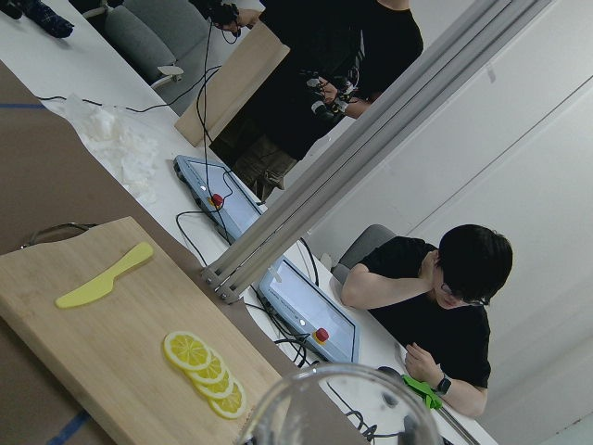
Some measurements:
Question: So how far away from us is the spot at (256, 85) in this picture in metres? Number only.
Answer: 1.25

Question: Depth reading at the spot at (289, 121) in metres? Number only.
Answer: 1.56

Question: How far does the camera sit from the spot at (577, 351) in metres? Number only.
Answer: 2.15

Question: what depth is the spot at (132, 19) at
Answer in metres. Number only.
Answer: 2.21

Question: Please tell me the depth of the spot at (523, 399) as seen from the camera. Answer in metres. Number only.
Answer: 2.22

Question: What's the distance from my viewpoint to the spot at (466, 31) in metres? Number only.
Answer: 0.50

Question: What depth would a depth sensor at the camera report for the spot at (45, 330) in metres? Number only.
Answer: 0.40

